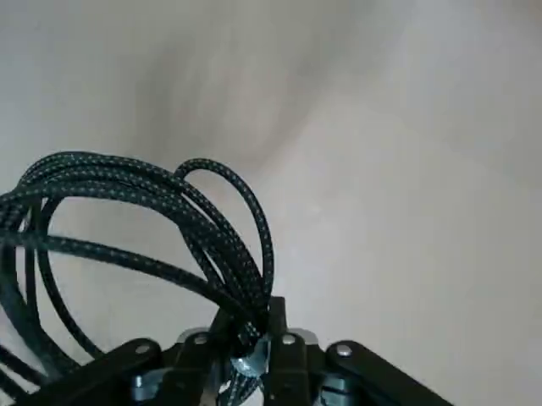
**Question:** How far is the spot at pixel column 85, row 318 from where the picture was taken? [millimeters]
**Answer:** 422

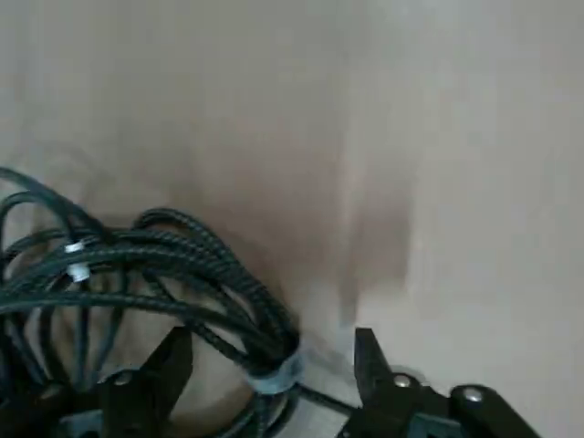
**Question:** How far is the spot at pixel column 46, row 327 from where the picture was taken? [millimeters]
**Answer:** 162

